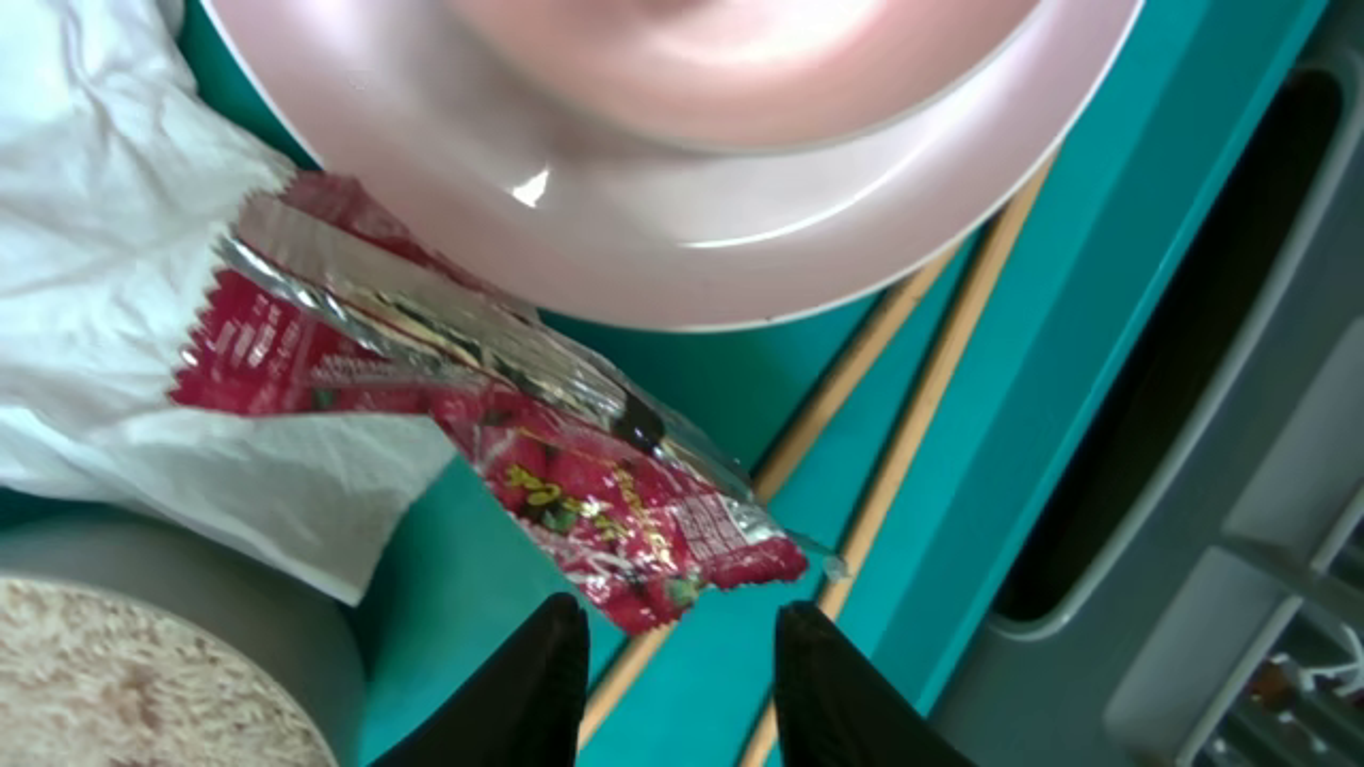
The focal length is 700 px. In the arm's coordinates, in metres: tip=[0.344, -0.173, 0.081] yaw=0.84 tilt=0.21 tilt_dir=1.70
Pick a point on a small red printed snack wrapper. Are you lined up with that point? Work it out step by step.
Small red printed snack wrapper: pixel (491, 437)
Going straight down, the gripper lands at: (642, 462)
Offset right in the image ~ -0.032 m
Offset up in the image ~ 0.007 m
Image right, in the arm's axes = (cos(yaw), sin(yaw)) = (cos(0.84), sin(0.84)) = (0.667, 0.745)
Image up, in the arm's axes = (-sin(yaw), cos(yaw)) = (-0.745, 0.667)
Move = offset right * image right + offset up * image up = -0.032 * (0.667, 0.745) + 0.007 * (-0.745, 0.667) = (-0.027, -0.019) m
Target = tip + move = (0.344, -0.173) + (-0.027, -0.019) = (0.317, -0.192) m
Distance to move = sqrt((-0.027)**2 + (-0.019)**2) = 0.033 m
Lined up (within 0.02 m)? 0.033 >= 0.02, so no
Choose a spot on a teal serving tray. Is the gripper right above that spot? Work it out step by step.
Teal serving tray: pixel (1073, 320)
Going straight down, the gripper lands at: (642, 462)
Offset right in the image ~ 0.113 m
Offset up in the image ~ 0.025 m
Image right, in the arm's axes = (cos(yaw), sin(yaw)) = (cos(0.84), sin(0.84)) = (0.667, 0.745)
Image up, in the arm's axes = (-sin(yaw), cos(yaw)) = (-0.745, 0.667)
Move = offset right * image right + offset up * image up = 0.113 * (0.667, 0.745) + 0.025 * (-0.745, 0.667) = (0.057, 0.101) m
Target = tip + move = (0.344, -0.173) + (0.057, 0.101) = (0.401, -0.072) m
Distance to move = sqrt(0.057**2 + 0.101**2) = 0.116 m
Lined up (within 0.02 m)? 0.116 >= 0.02, so no
